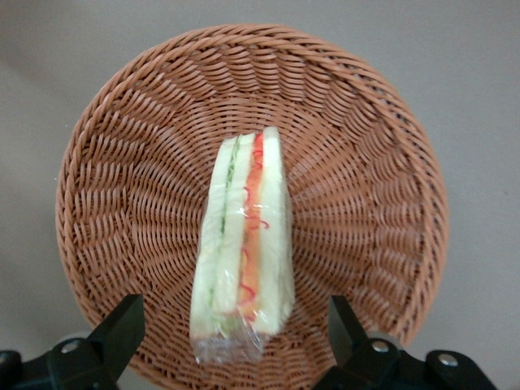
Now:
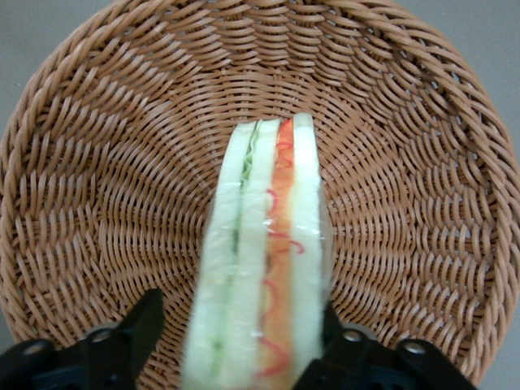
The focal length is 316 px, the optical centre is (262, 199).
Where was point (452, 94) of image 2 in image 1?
[375, 103]
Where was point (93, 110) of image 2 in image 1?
[119, 141]
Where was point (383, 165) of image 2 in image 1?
[342, 159]
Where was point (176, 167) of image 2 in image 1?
[183, 176]
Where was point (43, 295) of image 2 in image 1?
[97, 278]
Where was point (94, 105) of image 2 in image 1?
[119, 136]
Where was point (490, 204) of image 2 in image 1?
[416, 184]
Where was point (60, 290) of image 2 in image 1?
[108, 274]
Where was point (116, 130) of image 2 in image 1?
[137, 152]
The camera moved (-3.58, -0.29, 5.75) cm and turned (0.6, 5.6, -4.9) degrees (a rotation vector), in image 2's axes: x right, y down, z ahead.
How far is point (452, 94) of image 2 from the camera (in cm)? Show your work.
In image 1: (375, 103)
Lens distortion: small
Corrected for the turn = (375, 103) rotated by (-0.6, -5.6, 4.9) degrees = (348, 118)
Shift in x = 348 - 452 = -104 px
Pixels from centre = 348 - 262 = 86 px
Depth = (focal length * move right - pixels from centre * move ahead) / shift = (316 * (-3.58) - 86 * 5.75) / (-104) = (-1131.28 - 494.5) / (-104) = -1625.78 / (-104) = 15.6 cm
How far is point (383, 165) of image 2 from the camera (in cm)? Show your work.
In image 1: (342, 159)
Lens distortion: small
Corrected for the turn = (342, 159) rotated by (-0.6, -5.6, 4.9) degrees = (313, 169)
Shift in x = 313 - 383 = -70 px
Pixels from centre = 313 - 262 = 51 px
Depth = (focal length * move right - pixels from centre * move ahead) / shift = (316 * (-3.58) - 51 * 5.75) / (-70) = (-1131.28 - 293.25) / (-70) = -1424.53 / (-70) = 20.4 cm
